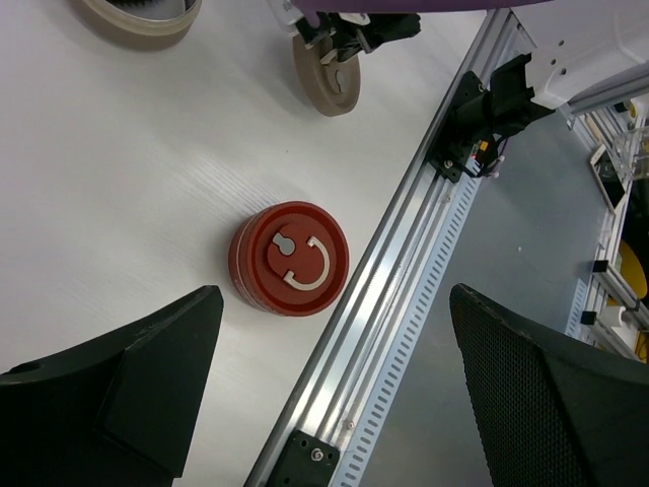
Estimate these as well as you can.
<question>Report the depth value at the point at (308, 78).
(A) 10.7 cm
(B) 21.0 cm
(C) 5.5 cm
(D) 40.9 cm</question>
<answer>D</answer>
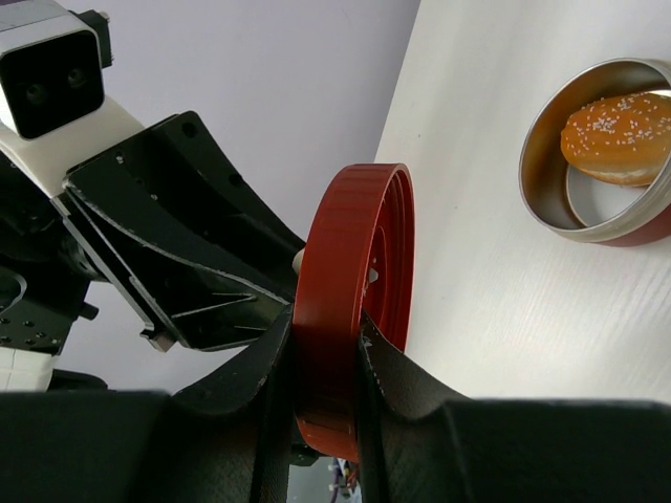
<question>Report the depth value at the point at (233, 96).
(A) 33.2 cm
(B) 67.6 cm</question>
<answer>B</answer>
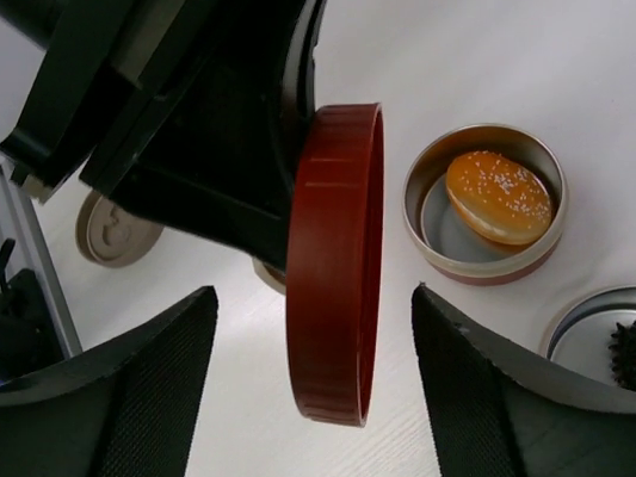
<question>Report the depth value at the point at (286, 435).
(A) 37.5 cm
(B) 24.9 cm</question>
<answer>A</answer>
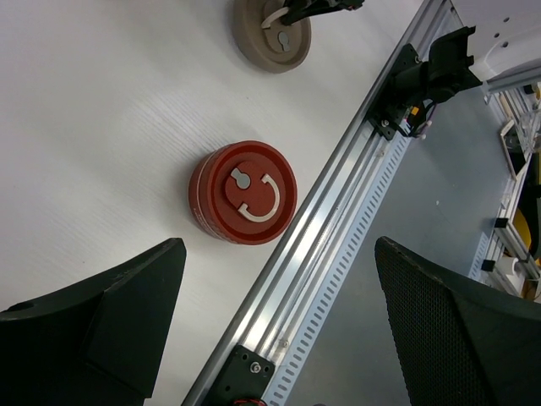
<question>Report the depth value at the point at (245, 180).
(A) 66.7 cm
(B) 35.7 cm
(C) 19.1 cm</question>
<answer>B</answer>
